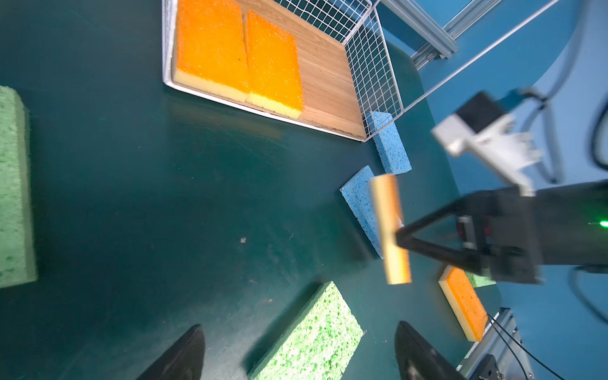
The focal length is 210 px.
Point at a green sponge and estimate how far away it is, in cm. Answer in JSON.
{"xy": [313, 350], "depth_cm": 20.1}
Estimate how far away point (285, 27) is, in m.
0.312
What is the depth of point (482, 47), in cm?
52.9
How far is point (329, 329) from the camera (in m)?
0.217
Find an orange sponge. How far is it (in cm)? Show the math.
Location: (275, 94)
Opposite edges: (273, 24), (275, 112)
Size in pixels = sqrt((275 - 273)^2 + (112 - 24)^2) = 88 px
True size ≈ 10.9 cm
Depth = focal length * true size / size in pixels = 210 * 10.9 / 88 = 26.0 cm
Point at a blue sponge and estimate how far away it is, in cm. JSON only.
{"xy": [389, 145], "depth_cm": 39.1}
